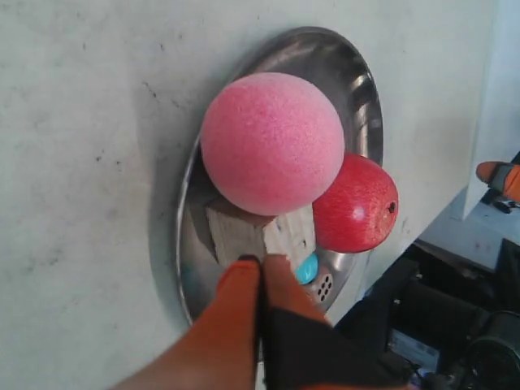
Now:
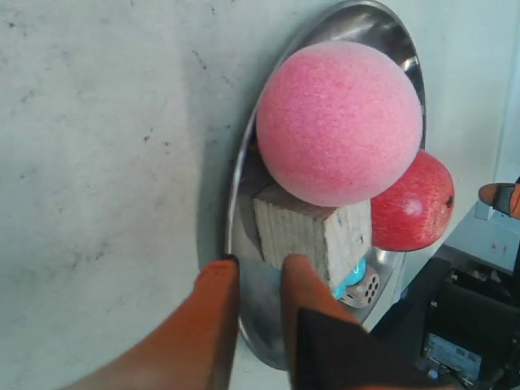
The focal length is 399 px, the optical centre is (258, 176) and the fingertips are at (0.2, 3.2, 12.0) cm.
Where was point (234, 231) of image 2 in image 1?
[184, 237]
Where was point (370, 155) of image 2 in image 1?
[292, 172]
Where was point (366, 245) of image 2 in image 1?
[309, 248]
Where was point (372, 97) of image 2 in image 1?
[291, 123]
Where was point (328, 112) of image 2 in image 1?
[253, 136]
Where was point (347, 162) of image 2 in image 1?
[272, 178]
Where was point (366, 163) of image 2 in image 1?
[290, 179]
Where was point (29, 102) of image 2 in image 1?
out of view
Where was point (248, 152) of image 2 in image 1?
[195, 167]
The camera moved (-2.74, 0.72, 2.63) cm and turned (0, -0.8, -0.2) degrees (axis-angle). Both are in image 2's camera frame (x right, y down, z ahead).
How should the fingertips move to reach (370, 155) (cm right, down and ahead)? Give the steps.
Same point in image 1: (292, 172)
Lens distortion: small
With the camera's turn undone = (292, 172) rotated by (0, 0.8, 0.2) degrees = (298, 172)
Disparity in x = 298 - 370 = -72 px
Pixels from centre = 298 - 258 = 40 px
Depth = (focal length · move right - pixels from centre · move ahead) / disparity = (399 · (-2.74) - 40 · 2.63) / (-72) = (-1093.26 - 105.2) / (-72) = -1198.46 / (-72) = 16.6 cm
Right of the camera = (x - centre x) · depth / focal length = (370 - 258) · 16.6 / 399 = 4.7 cm
Down from the camera = (y - centre y) · depth / focal length = (155 - 176) · 16.6 / 399 = -0.9 cm
Offset = (right, down, depth) - fingertips = (4.7, -0.9, 16.6) - (0.2, 3.2, 12.0) = (4.5, -4.1, 4.6) cm
Between the fingers? no
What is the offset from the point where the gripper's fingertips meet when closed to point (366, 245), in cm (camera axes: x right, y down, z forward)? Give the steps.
Same point in image 1: (309, 248)
Lens distortion: small
With the camera's turn undone = (309, 248) rotated by (0, 0.8, 0.2) degrees = (314, 248)
Disparity in x = 314 - 366 = -52 px
Pixels from centre = 314 - 258 = 56 px
Depth = (focal length · move right - pixels from centre · move ahead) / disparity = (399 · (-2.74) - 56 · 2.63) / (-52) = (-1093.26 - 147.28) / (-52) = -1240.54 / (-52) = 23.9 cm
Right of the camera = (x - centre x) · depth / focal length = (366 - 258) · 23.9 / 399 = 6.5 cm
Down from the camera = (y - centre y) · depth / focal length = (245 - 176) · 23.9 / 399 = 4.1 cm
Offset = (right, down, depth) - fingertips = (6.5, 4.1, 23.9) - (0.2, 3.2, 12.0) = (6.3, 0.9, 11.9) cm
Between the fingers? no
